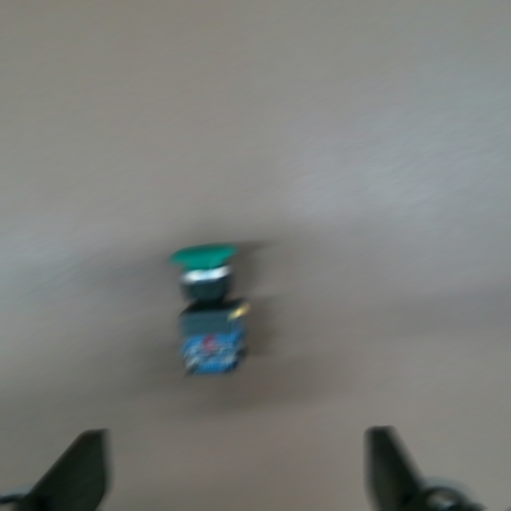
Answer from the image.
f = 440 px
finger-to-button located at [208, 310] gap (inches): 5.1
